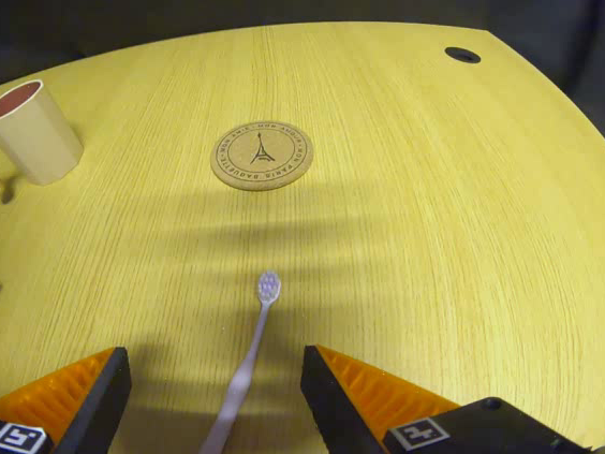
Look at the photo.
camera to the pale toothbrush seen at 234,392 distance pls
Answer in mm. Digits only.
176

Tell me how far into the scene the spot at pixel 159,200 sits, measured from the camera. Answer in mm. Digits only.
268

Is the camera closer to the spot at pixel 85,363 than to the cup seen at 34,131?
Yes

Kindly provide the distance between the pale toothbrush seen at 234,392 and the spot at pixel 310,385. Answer in mm. Digits only.
62

